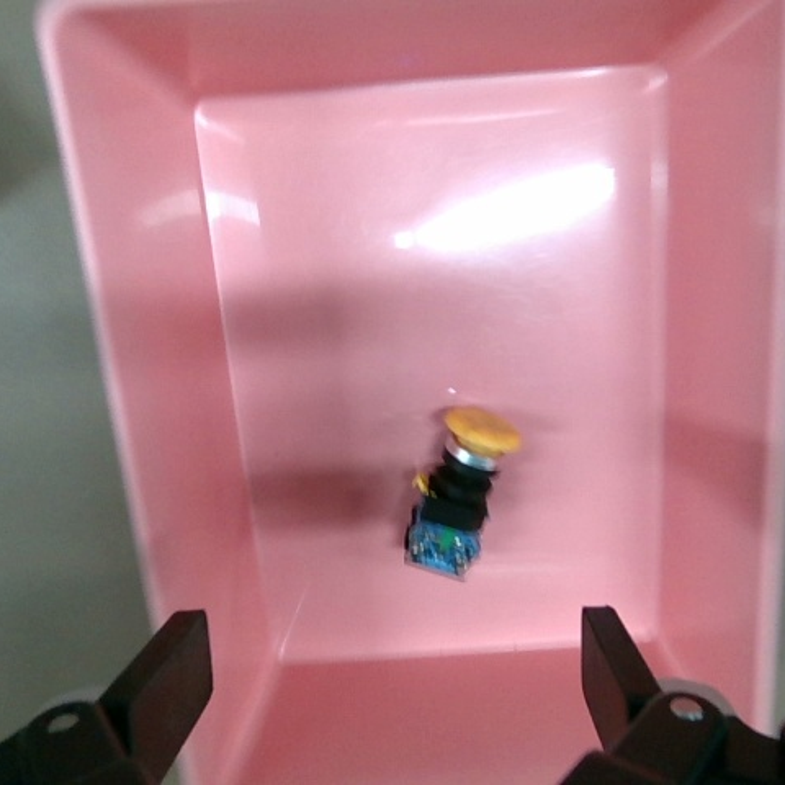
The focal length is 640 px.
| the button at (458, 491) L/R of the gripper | right |
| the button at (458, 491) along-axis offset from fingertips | 5.8 inches |
